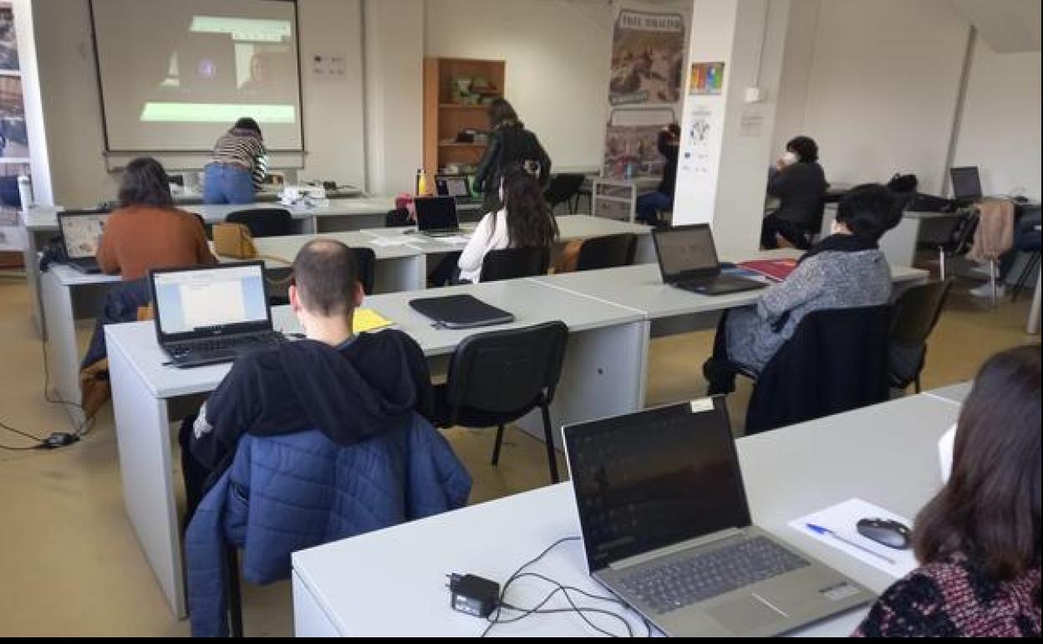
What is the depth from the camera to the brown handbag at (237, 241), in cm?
387.7
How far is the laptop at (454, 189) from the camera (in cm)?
574.8
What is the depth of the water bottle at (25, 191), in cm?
521.9
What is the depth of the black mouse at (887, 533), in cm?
144.6
